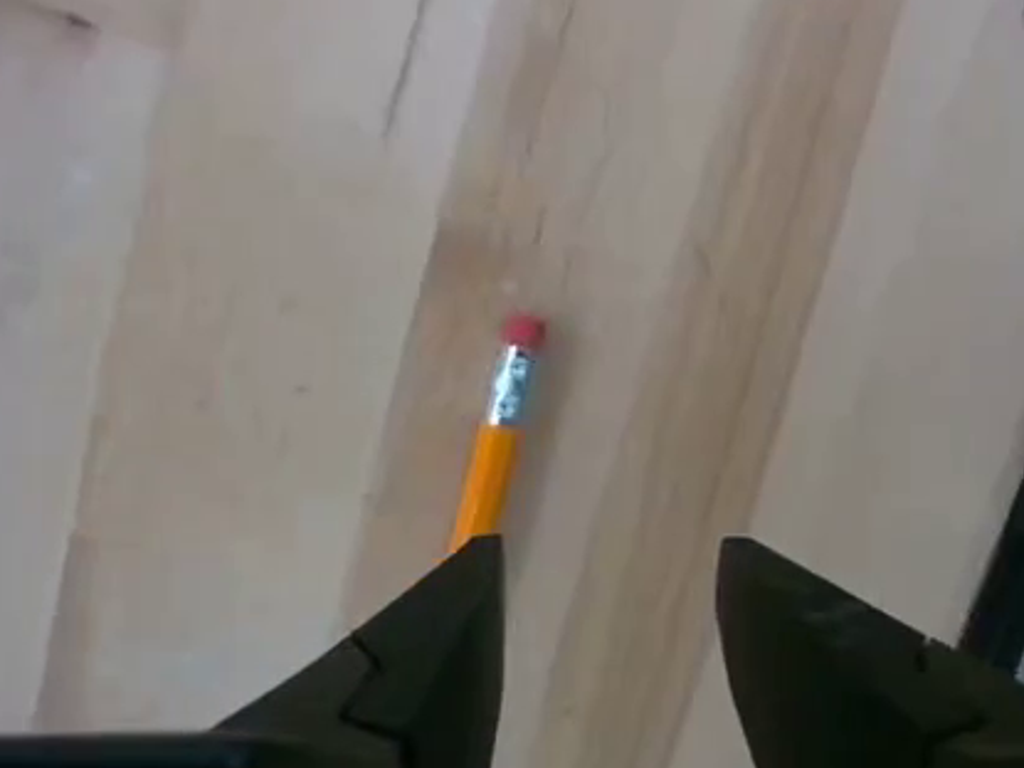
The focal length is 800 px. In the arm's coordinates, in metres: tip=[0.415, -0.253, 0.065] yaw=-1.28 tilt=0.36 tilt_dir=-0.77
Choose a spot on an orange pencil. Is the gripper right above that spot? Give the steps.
Orange pencil: at (489, 477)
Going straight down, the gripper lands at: (538, 507)
Error right in the picture ≈ -0.009 m
Error up in the picture ≈ 0.007 m
Picture right, in the arm's axes = (cos(yaw), sin(yaw)) = (cos(-1.28), sin(-1.28)) = (0.287, -0.958)
Picture up, in the arm's axes = (-sin(yaw), cos(yaw)) = (0.958, 0.287)
Move = error right × picture right + error up × picture up = -0.009 × (0.287, -0.958) + 0.007 × (0.958, 0.287) = (0.004, 0.011) m
New position = tip + move = (0.415, -0.253) + (0.004, 0.011) = (0.419, -0.242) m
Distance to move = √(0.004² + 0.011²) = 0.012 m
Lined up (within 0.02 m)? 0.012 < 0.02, so yes
